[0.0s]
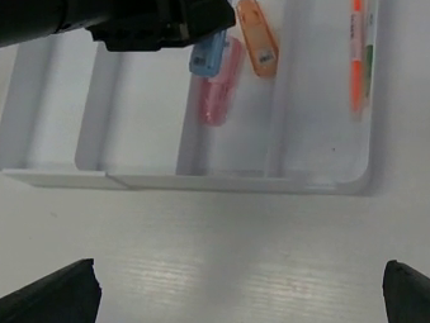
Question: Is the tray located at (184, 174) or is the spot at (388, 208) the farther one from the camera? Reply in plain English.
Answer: Seen from the camera, of the tray located at (184, 174) and the spot at (388, 208) the further one is the tray located at (184, 174).

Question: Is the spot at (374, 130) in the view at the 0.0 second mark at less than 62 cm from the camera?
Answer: yes

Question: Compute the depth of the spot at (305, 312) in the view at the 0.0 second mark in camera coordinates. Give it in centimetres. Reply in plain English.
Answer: The spot at (305, 312) in the view at the 0.0 second mark has a depth from the camera of 38.3 cm.

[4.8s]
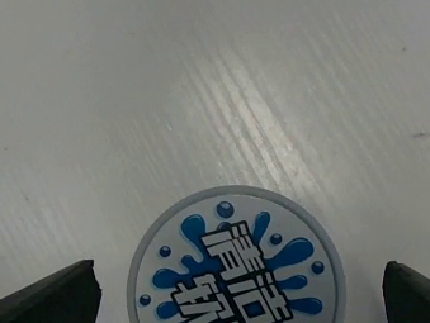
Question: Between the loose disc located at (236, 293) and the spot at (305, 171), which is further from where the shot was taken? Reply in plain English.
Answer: From the camera's viewpoint, the farther of the spot at (305, 171) and the loose disc located at (236, 293) is the spot at (305, 171).

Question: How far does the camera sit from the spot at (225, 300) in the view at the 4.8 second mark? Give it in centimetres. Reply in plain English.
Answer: In camera coordinates, the spot at (225, 300) in the view at the 4.8 second mark has a depth of 14.7 cm.

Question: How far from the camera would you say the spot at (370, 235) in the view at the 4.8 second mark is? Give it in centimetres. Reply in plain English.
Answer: From where the picture was taken, the spot at (370, 235) in the view at the 4.8 second mark is about 21.0 cm away.

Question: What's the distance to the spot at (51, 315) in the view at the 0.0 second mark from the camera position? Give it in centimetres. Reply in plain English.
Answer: The depth of the spot at (51, 315) in the view at the 0.0 second mark is 11.8 cm.

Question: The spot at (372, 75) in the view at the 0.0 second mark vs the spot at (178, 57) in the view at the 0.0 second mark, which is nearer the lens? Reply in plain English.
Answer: Of the spot at (372, 75) in the view at the 0.0 second mark and the spot at (178, 57) in the view at the 0.0 second mark, the lower depth value goes to the spot at (372, 75) in the view at the 0.0 second mark.

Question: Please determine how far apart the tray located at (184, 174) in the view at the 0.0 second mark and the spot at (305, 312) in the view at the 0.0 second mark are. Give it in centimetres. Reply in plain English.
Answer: The direct distance between the tray located at (184, 174) in the view at the 0.0 second mark and the spot at (305, 312) in the view at the 0.0 second mark works out to 16.1 cm.

